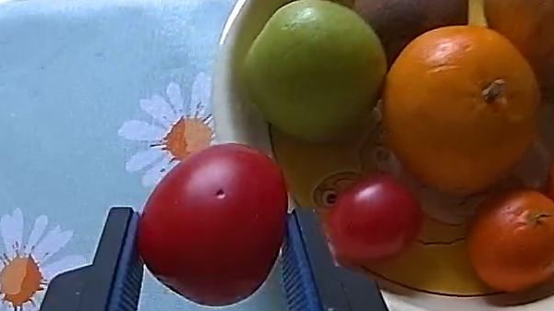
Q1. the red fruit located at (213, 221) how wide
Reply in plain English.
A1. 2.9 centimeters, roughly.

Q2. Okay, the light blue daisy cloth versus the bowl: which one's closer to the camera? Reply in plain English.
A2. The nearer one is the bowl.

